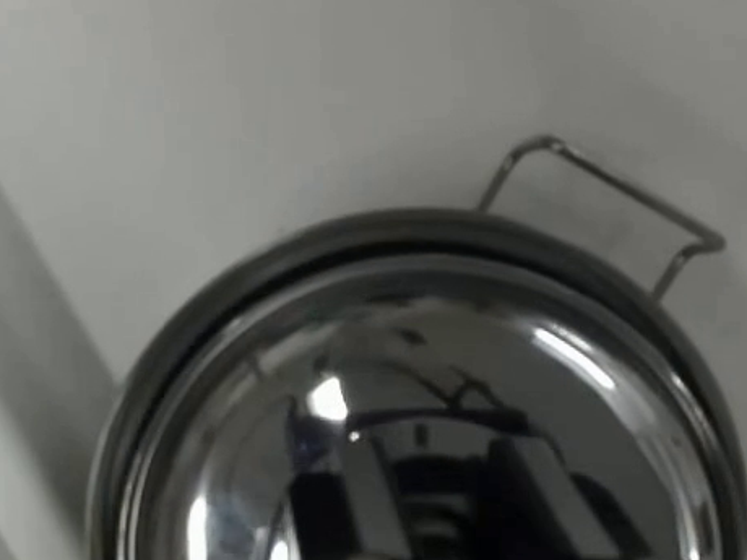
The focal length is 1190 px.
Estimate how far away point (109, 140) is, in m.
0.216
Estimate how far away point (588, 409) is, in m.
0.180
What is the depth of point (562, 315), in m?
0.178
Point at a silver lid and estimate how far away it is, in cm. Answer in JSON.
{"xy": [421, 330], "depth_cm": 18.0}
